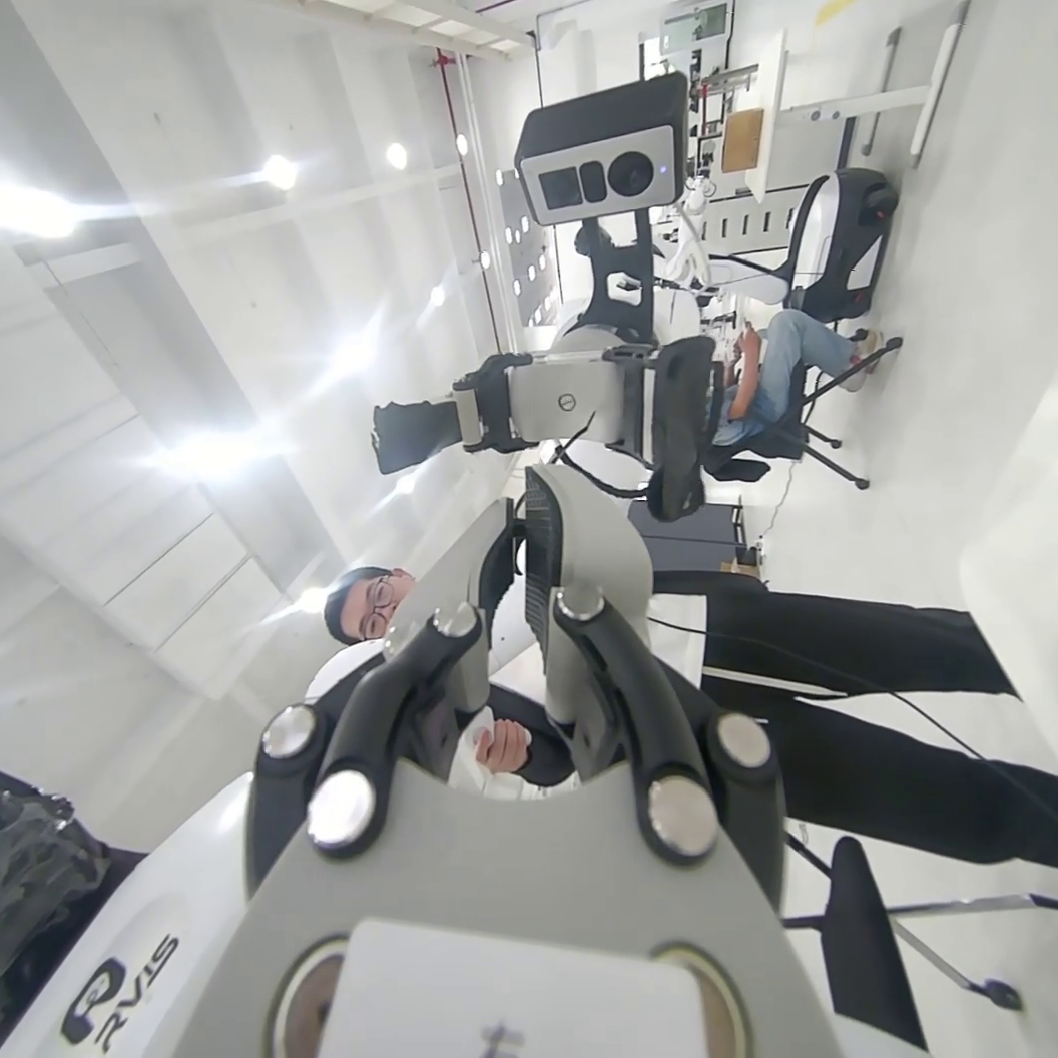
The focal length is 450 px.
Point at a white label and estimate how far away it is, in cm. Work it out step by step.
Position in the image: (418, 990)
Edges: (337, 988), (698, 988)
Apparent span = 698 - 337 = 361 px
Physical span ≈ 3.5 cm
Distance = focal length × physical span / apparent span = 450 × 3.5 / 361 = 4.4 cm
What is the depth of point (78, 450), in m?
2.464
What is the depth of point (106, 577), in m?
2.588
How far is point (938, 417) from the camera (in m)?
1.674
